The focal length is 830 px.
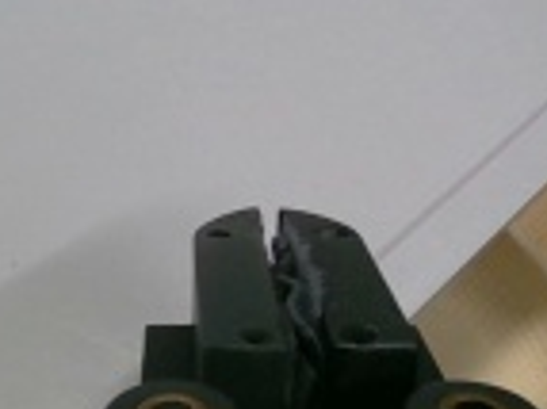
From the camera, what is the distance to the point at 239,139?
0.431 feet

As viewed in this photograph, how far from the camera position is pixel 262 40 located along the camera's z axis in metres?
0.144

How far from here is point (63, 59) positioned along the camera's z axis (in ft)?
0.425

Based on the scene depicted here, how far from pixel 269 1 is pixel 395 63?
25mm

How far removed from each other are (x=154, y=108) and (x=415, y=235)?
0.044 m

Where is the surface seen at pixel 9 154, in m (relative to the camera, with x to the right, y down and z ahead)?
(-0.038, -0.007, 0.117)

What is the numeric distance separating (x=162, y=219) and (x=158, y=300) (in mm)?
14

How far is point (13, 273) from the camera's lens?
10.8 cm

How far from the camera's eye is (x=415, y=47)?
15.4 centimetres

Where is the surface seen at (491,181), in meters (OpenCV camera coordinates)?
(0.035, -0.003, 0.140)

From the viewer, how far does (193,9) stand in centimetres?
14.3

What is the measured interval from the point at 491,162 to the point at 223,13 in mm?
51

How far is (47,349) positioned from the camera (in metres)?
0.103

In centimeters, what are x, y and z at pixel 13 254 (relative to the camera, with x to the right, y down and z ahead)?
(-3.5, 0.7, 10.9)

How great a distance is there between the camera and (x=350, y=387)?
7.8 centimetres

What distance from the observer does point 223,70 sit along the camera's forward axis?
138 mm

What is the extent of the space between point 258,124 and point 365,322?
0.059 metres
